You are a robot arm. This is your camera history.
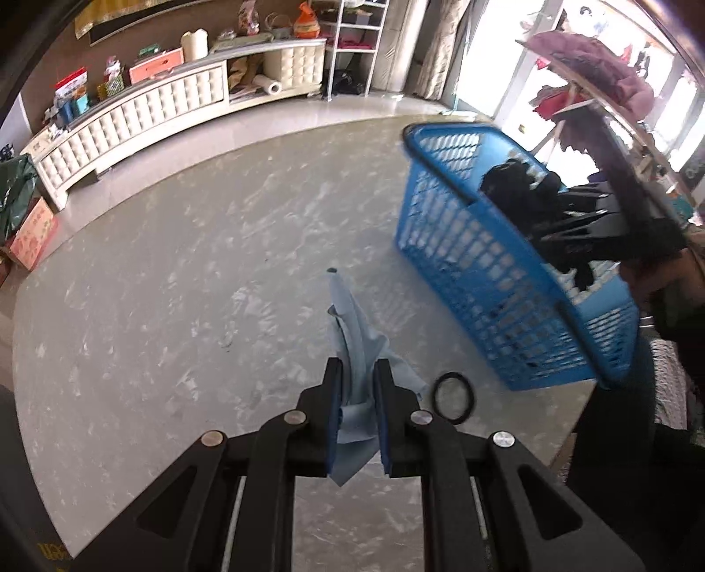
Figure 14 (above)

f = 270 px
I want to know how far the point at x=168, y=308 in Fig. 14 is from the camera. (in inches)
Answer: 8.7
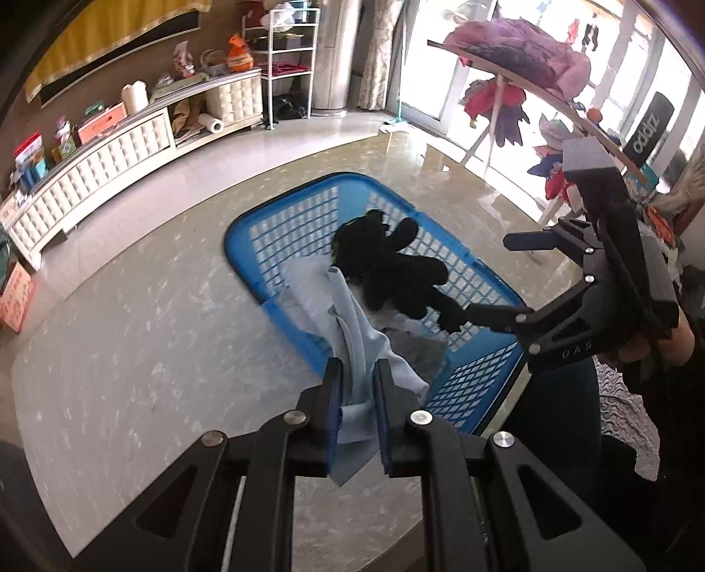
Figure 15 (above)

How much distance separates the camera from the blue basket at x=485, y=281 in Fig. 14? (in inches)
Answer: 7.9
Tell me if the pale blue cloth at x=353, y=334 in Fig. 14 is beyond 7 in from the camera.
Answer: No
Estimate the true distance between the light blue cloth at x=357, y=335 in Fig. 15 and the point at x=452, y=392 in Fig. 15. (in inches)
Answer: 6.8
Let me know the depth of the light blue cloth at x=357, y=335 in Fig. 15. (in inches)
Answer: 5.1
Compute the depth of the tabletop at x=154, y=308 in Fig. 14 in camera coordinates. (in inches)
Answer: 8.6
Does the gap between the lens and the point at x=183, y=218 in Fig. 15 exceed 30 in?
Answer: No
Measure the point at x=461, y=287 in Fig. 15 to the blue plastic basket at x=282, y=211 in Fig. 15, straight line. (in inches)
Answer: 7.7
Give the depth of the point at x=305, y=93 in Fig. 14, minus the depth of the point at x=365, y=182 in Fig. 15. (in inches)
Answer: 39.0
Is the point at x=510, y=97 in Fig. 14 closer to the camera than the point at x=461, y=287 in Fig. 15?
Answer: No
